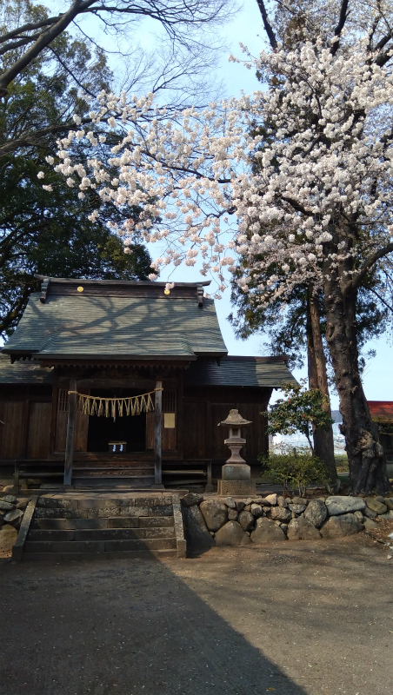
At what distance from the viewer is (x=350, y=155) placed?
10.4 meters

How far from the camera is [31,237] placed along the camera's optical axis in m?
21.0

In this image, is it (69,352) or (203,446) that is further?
(203,446)

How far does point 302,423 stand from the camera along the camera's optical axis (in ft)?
38.1

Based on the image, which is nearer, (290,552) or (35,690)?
(35,690)

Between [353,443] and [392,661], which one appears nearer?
[392,661]

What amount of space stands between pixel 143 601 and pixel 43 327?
8.98 m

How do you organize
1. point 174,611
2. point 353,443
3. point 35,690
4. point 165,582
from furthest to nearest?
point 353,443, point 165,582, point 174,611, point 35,690

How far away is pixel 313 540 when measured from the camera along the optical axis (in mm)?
10109

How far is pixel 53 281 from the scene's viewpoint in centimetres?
1602

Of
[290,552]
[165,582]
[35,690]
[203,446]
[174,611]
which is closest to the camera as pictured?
[35,690]

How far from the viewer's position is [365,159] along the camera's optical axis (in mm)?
10875

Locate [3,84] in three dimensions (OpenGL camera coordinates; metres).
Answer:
(-3.90, 5.30, -10.45)

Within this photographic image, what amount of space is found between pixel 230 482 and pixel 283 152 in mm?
7278

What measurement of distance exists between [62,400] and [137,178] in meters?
5.78

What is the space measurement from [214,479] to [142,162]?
820 cm

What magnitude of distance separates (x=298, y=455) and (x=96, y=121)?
28.3 ft

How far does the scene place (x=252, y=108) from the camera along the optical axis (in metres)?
12.2

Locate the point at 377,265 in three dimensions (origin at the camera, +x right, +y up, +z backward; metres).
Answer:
(5.28, 2.39, -15.12)

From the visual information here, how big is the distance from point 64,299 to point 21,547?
337 inches

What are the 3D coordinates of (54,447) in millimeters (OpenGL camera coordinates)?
(-3551, -2509, -12961)

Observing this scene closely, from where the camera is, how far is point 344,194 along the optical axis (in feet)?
37.3

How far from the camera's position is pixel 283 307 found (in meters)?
14.3
